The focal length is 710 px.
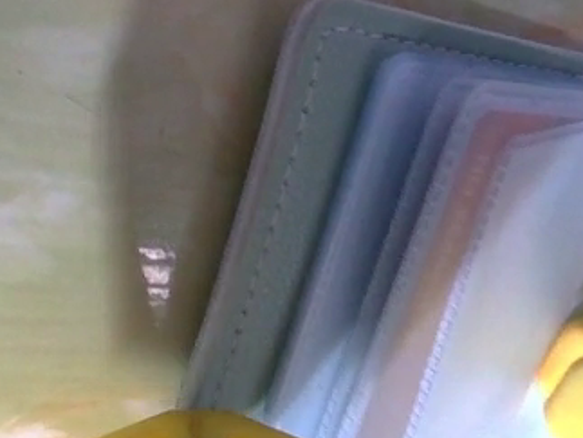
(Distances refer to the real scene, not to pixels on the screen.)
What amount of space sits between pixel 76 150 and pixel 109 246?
1.3 centimetres

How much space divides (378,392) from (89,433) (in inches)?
1.84

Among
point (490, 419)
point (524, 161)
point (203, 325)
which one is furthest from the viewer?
point (490, 419)

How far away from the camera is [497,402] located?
0.467ft

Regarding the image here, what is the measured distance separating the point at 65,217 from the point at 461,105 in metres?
0.055

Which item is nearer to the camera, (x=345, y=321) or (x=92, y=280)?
(x=92, y=280)

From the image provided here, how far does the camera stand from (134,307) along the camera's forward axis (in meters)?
0.087

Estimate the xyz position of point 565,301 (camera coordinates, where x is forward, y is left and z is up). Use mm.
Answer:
(143, -51, -15)

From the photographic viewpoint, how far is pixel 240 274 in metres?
0.090

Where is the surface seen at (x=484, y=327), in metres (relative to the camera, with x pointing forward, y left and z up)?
(0.128, -0.032, -0.018)

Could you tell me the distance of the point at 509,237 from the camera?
120 millimetres

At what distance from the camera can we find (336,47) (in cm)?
8.5

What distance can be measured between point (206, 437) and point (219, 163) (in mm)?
32

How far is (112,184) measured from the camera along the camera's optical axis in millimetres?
78

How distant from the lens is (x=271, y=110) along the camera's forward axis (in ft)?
0.277

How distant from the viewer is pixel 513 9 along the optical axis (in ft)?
0.345

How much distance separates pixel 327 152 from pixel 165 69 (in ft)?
0.082

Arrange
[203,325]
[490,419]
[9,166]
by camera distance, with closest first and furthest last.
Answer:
[9,166]
[203,325]
[490,419]

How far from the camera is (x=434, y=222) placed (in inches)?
4.18

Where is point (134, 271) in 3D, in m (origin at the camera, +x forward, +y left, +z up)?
(0.085, 0.019, -0.006)

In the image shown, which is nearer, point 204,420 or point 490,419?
point 204,420

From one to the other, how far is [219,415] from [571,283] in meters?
0.081

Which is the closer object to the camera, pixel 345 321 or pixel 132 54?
pixel 132 54
